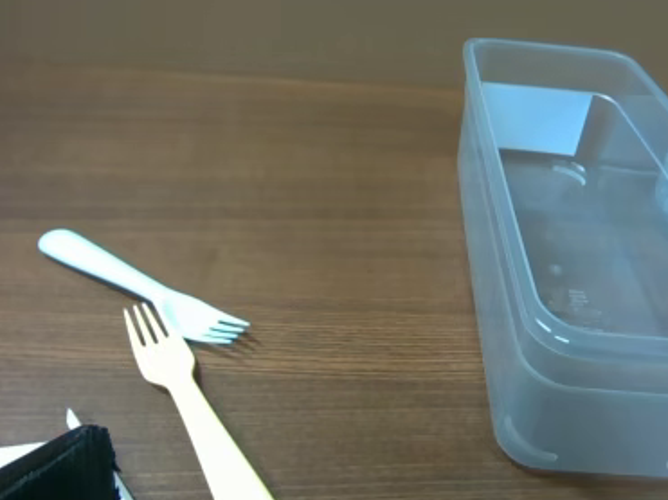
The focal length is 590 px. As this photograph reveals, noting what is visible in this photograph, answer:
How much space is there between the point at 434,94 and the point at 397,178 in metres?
0.169

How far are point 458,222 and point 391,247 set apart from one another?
0.194 feet

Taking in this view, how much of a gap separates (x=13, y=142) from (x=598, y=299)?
17.72 inches

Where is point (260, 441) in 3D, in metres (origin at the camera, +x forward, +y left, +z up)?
(0.278, 0.033, -0.089)

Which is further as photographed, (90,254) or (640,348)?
(90,254)

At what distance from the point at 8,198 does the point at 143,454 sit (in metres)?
0.240

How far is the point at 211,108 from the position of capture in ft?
1.777

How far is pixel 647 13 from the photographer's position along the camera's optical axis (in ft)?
1.763

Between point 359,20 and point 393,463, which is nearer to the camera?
point 393,463

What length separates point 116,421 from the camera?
11.27 inches

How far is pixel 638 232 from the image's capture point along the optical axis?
16.11 inches

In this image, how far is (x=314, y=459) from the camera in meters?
0.270

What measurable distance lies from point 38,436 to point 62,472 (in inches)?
8.77

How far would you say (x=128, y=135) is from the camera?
499mm

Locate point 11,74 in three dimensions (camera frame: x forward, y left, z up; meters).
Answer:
(0.583, 0.301, 0.166)

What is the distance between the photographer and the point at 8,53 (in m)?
0.601

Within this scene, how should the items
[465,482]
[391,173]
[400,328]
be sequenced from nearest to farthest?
[465,482] → [400,328] → [391,173]

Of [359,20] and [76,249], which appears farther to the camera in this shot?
[359,20]

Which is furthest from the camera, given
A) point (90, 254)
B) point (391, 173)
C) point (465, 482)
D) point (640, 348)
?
point (391, 173)

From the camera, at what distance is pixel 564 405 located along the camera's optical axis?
0.743ft

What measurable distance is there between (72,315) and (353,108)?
0.315 m

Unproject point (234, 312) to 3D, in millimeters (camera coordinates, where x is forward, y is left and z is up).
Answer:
(343, 55, -36)

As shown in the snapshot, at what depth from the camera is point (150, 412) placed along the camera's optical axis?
290 millimetres
